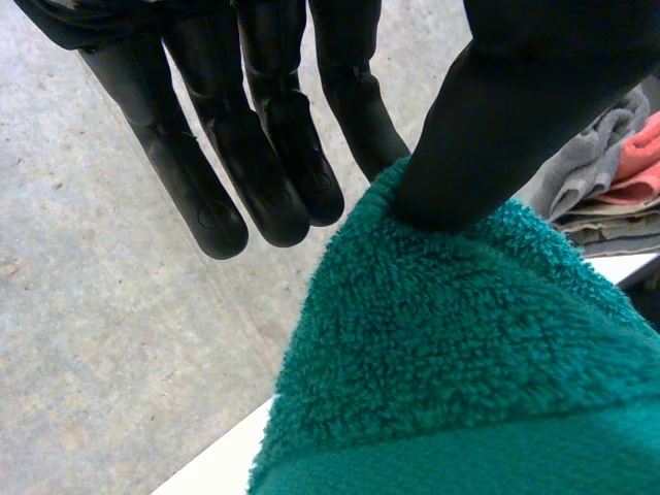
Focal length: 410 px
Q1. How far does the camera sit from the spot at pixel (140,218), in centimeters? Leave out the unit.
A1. 66.0

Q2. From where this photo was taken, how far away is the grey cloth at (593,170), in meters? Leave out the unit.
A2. 0.579

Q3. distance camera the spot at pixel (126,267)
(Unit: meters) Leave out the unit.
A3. 0.649

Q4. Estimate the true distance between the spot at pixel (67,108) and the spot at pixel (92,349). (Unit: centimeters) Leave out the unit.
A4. 37.0

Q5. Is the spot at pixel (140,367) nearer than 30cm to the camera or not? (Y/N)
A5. N

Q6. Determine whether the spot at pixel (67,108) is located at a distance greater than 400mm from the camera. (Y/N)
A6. Y

